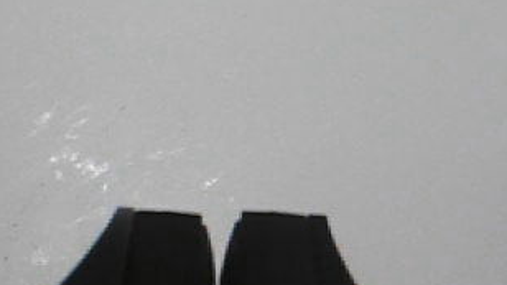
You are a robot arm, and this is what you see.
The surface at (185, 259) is 11.2in above the table.
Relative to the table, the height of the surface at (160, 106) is 0.0in.
